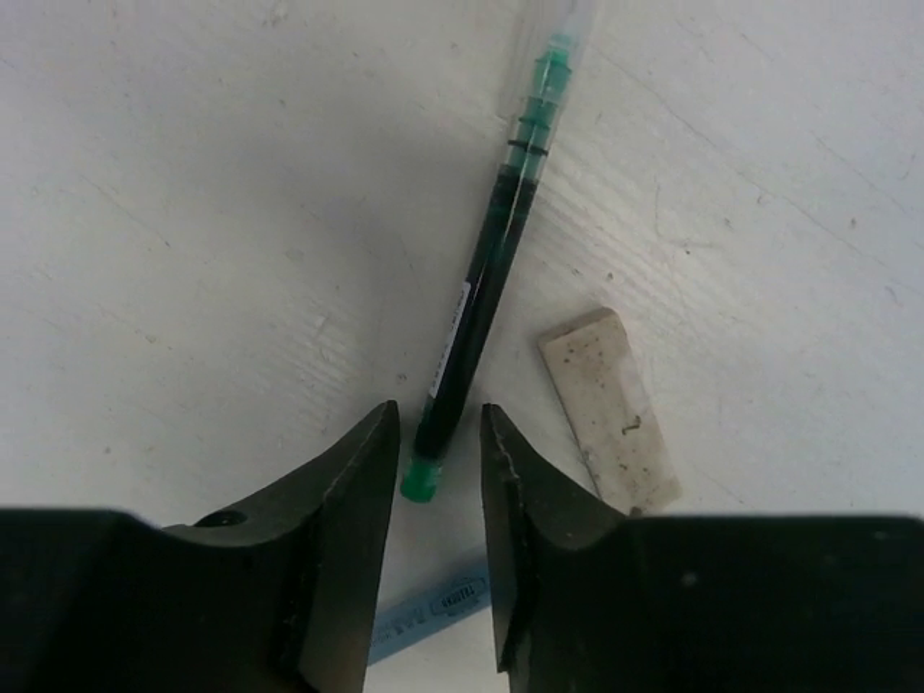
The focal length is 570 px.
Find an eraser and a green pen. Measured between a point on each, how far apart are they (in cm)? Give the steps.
Eraser: pixel (609, 409), depth ≈ 13.8 cm
Green pen: pixel (484, 289), depth ≈ 13.5 cm
Difference across the image ≈ 4.2 cm
Depth difference = 13.8 - 13.5 = 0.3 cm
Straight-line distance = √(difference across the image² + depth difference²) = √(4.2² + 0.3²) = 4.2 cm
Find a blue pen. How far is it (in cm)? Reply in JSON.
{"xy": [429, 614], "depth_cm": 15.5}
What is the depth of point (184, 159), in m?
0.13
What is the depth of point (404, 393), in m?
0.15
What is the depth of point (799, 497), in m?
0.16
